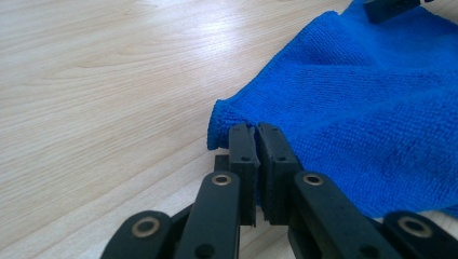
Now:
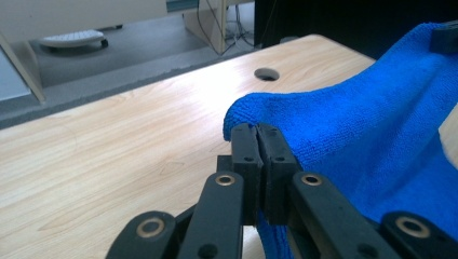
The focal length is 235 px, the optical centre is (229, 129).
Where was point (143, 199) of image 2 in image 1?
[99, 35]
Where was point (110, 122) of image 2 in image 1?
out of view
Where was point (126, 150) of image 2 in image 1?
out of view
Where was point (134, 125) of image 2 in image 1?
out of view
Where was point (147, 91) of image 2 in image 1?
out of view
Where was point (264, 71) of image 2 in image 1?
out of view
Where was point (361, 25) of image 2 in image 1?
out of view
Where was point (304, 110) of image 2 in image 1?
moved
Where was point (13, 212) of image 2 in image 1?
out of view
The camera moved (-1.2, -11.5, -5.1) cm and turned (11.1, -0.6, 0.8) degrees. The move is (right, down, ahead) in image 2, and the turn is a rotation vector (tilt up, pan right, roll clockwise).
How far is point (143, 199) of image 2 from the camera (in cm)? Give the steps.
Same point in image 1: (99, 35)
Lens distortion: small
With the camera's turn undone = (99, 35) rotated by (-11.1, 0.6, -0.8) degrees = (108, 87)
Disparity in y = 87 - 199 = -112 px
Pixels from centre = 87 - 129 = -42 px
Depth = (focal length × move down - pixels from centre × move ahead) / disparity = (235 × (-11.5) - (-42) × (-5.1)) / (-112) = (-2702.5 - 214.2) / (-112) = -2916.7 / (-112) = 26.0 cm
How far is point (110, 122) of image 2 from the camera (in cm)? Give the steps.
Same point in image 1: out of view, so can't triangulate
Depth by eye ≈ 34.1 cm
